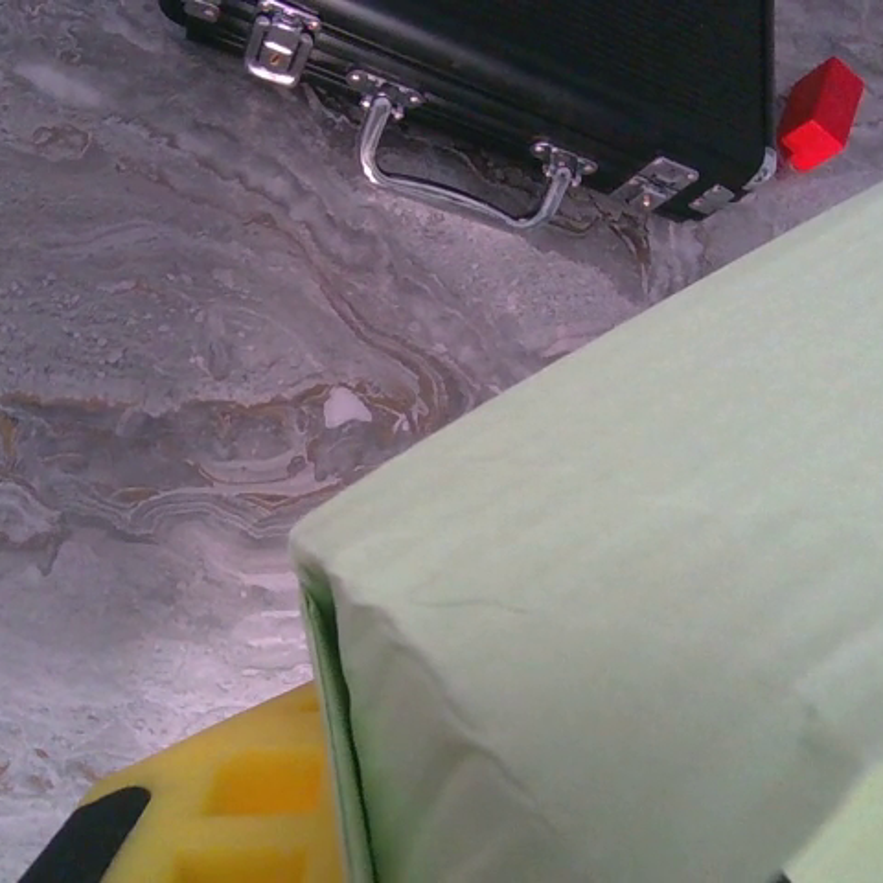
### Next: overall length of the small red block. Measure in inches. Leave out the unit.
2.8

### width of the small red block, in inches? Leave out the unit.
1.5

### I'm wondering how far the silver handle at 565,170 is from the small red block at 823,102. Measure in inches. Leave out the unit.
8.4

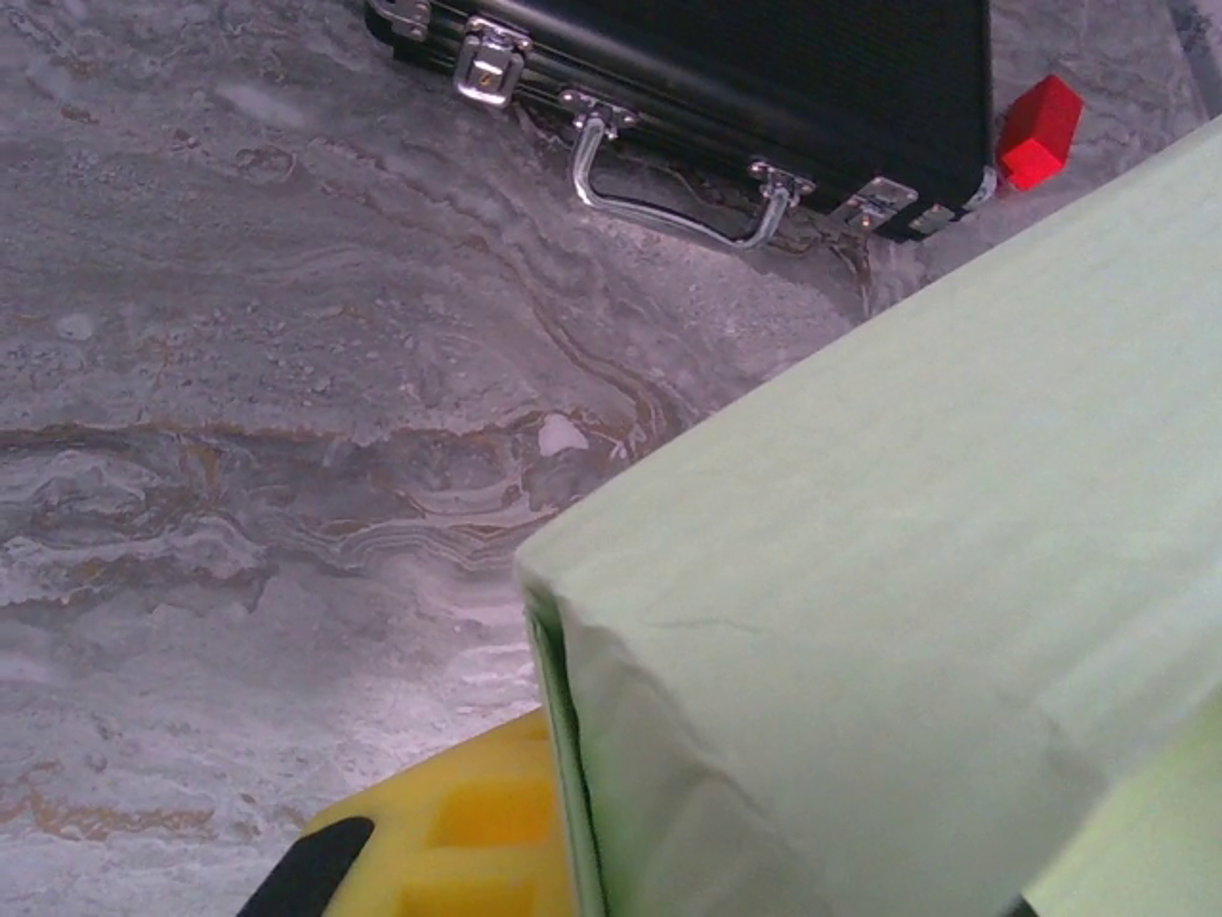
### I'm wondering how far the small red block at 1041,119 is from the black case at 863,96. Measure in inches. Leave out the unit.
7.2

